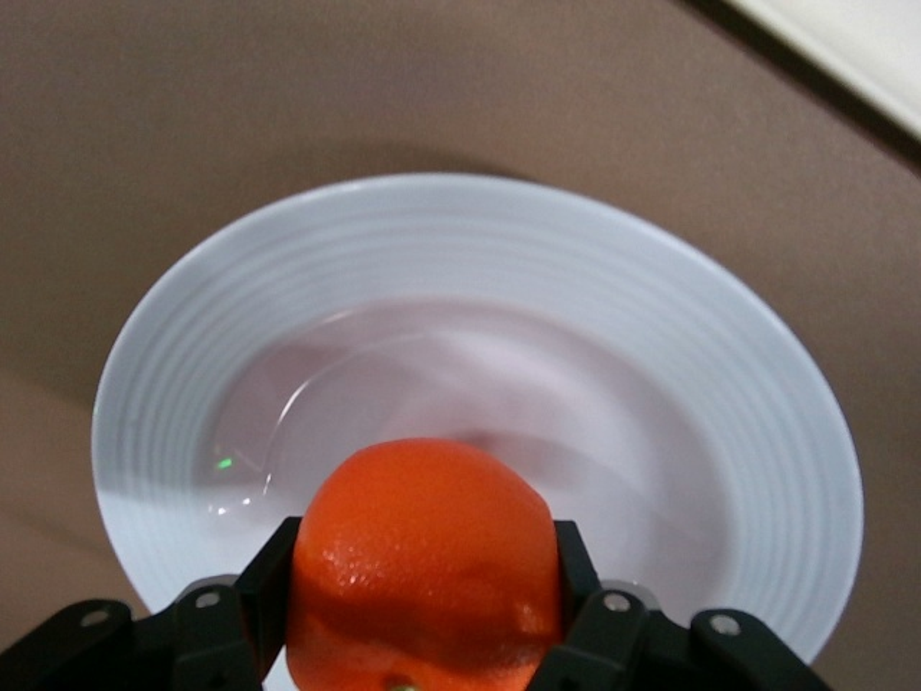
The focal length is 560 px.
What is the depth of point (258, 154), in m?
0.15
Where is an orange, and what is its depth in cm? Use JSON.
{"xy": [423, 566], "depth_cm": 11.6}
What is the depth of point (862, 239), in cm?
13.7
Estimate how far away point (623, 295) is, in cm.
12.2
